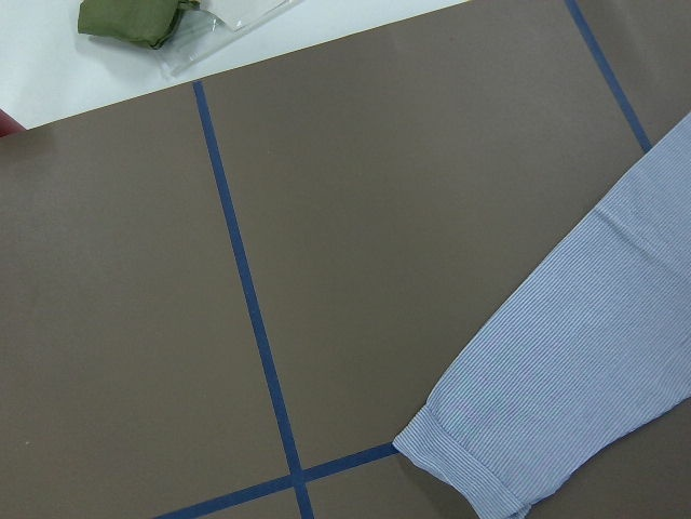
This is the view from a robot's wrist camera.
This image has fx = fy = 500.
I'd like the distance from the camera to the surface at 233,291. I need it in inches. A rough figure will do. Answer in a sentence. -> The range from the camera to the surface at 233,291 is 18 inches.
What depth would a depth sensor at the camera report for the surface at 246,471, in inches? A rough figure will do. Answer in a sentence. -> From the lens, the surface at 246,471 is about 17 inches away.
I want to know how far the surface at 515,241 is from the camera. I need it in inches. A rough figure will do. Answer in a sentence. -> Measured from the camera, the surface at 515,241 is 18 inches away.
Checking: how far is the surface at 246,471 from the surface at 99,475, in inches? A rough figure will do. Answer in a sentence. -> As the crow flies, the surface at 246,471 to the surface at 99,475 is 5 inches.
